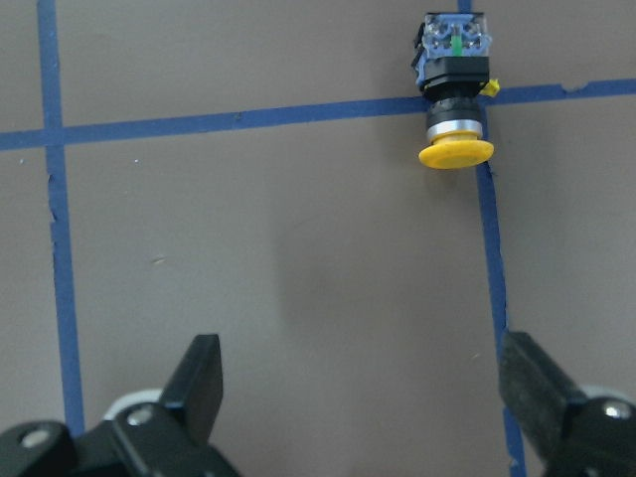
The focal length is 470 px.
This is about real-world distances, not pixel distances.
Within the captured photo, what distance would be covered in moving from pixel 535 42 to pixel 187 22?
205 mm

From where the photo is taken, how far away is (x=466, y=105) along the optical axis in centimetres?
24.1

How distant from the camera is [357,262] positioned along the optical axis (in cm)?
26.3

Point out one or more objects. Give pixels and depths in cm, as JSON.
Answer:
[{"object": "button", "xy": [455, 98], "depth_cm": 24.2}]

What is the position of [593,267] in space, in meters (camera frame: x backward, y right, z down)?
(-0.274, 0.158, 0.018)

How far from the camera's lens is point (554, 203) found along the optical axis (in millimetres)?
274

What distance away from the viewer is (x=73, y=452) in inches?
3.82

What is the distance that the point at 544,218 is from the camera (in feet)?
0.90

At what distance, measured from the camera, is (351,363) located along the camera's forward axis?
26.0 centimetres

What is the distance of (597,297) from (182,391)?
25.2cm

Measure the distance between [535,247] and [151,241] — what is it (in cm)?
21.9

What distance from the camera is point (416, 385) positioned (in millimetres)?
262

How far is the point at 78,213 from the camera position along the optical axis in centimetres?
25.2

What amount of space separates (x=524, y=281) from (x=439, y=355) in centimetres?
6.6

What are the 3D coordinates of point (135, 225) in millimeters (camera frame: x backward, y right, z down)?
(-255, -104, -7)
